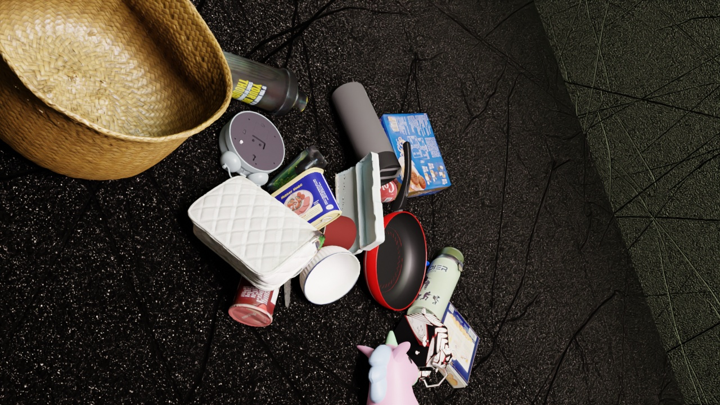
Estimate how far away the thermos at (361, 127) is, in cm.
116.4
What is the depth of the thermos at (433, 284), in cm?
121.6
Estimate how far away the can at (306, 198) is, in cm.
95.3
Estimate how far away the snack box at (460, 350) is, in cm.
120.5
